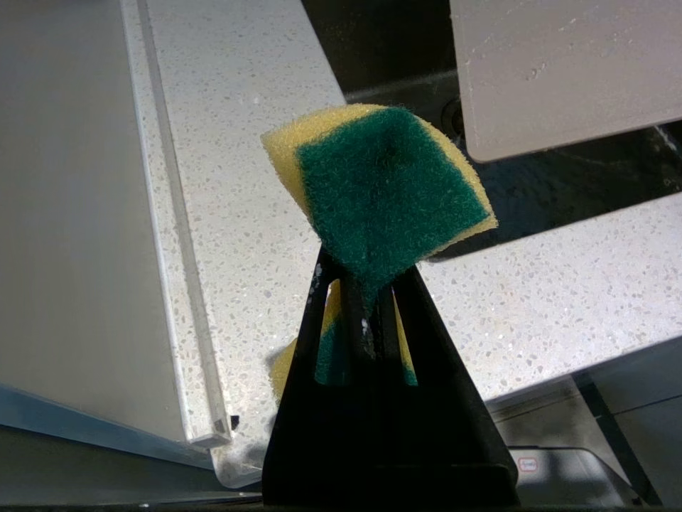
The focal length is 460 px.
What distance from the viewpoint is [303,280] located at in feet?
0.973

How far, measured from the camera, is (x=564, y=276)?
29.1 cm

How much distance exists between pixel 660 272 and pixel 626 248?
0.076ft

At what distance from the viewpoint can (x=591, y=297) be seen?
11.23 inches

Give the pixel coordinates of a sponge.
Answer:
[381,193]

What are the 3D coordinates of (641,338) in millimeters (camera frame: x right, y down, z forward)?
(175, 48, 274)

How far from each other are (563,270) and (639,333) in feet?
0.177

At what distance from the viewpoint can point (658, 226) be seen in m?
0.308

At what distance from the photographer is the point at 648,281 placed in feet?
0.954

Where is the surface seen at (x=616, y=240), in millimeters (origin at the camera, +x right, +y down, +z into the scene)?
(177, -10, 303)

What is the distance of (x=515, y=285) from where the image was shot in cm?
28.8

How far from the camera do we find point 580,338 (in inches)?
10.76

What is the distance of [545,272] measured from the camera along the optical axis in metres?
0.292
